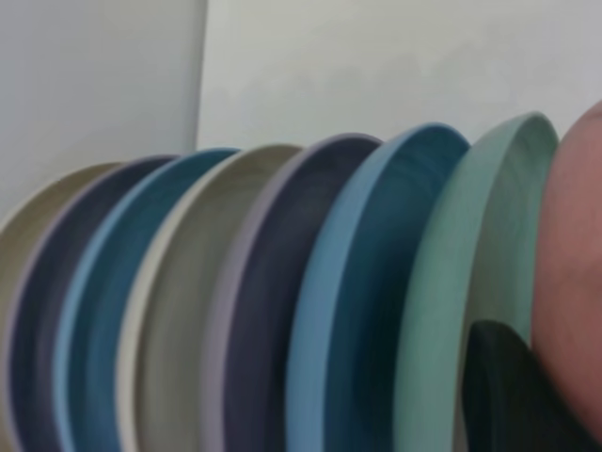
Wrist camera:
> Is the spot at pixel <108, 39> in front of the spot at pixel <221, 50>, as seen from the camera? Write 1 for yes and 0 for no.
1
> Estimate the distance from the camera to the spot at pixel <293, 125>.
16.8 inches
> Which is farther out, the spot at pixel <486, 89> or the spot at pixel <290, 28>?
The spot at pixel <290, 28>
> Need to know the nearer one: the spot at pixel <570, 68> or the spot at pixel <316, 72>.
The spot at pixel <570, 68>
